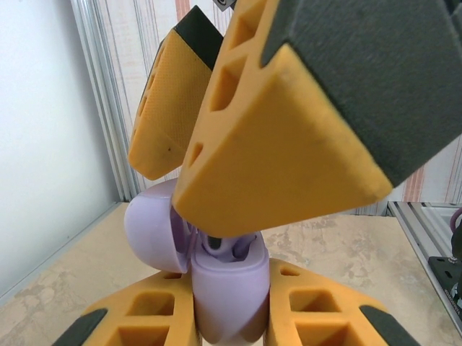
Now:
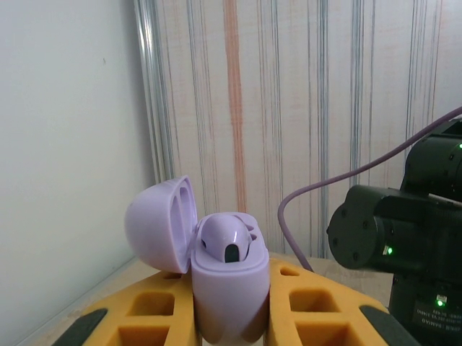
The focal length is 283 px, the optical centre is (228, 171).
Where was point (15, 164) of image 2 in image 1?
out of view
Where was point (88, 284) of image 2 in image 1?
[40, 258]
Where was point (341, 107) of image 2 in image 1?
hidden
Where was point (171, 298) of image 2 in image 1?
on the gripper
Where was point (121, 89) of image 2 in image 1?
[50, 34]
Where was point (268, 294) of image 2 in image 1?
on the gripper
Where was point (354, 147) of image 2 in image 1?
hidden
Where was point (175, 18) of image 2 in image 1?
out of view
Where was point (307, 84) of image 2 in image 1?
hidden
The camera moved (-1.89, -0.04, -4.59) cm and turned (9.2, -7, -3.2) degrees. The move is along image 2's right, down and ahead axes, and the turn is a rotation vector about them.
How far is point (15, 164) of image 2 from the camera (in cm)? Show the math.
Match in image 1: out of view, so can't triangulate
Depth by eye ~ 54.8 cm
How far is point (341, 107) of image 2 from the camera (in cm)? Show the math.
Match in image 1: hidden, so can't triangulate
Depth by eye ~ 67.0 cm
